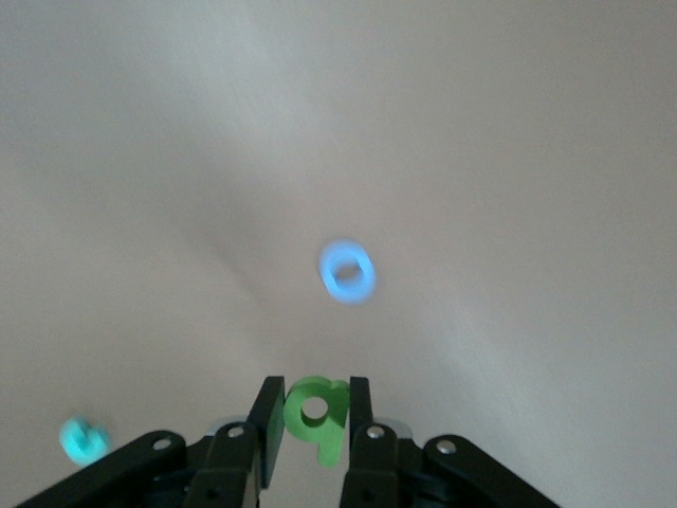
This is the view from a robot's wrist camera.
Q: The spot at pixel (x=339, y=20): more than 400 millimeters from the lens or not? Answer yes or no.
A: No
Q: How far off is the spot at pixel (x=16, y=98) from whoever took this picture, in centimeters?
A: It's 24.1 centimeters away.
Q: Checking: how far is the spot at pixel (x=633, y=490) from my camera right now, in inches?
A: Around 11.4 inches.
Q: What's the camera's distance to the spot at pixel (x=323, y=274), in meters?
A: The depth is 0.261 meters.
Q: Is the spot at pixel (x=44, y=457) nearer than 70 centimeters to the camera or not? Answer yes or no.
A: Yes
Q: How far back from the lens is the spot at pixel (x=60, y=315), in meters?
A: The camera is 0.257 meters from the spot at pixel (x=60, y=315).
